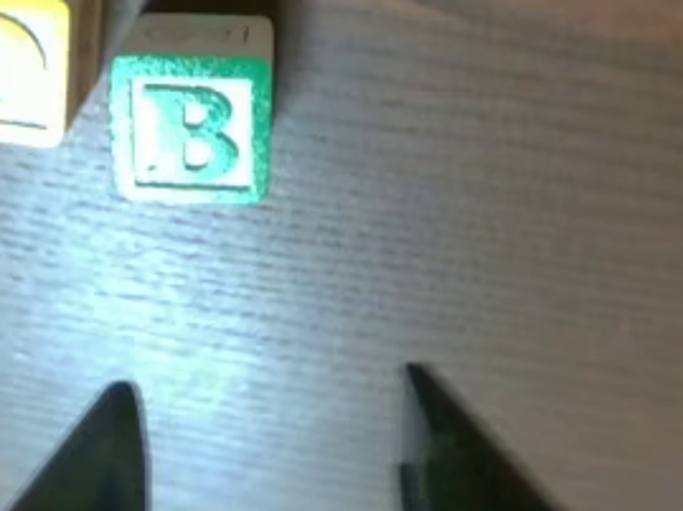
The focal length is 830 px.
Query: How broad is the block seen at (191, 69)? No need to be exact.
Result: Roughly 3cm.
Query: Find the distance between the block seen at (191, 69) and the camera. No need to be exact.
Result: 15cm from the camera.
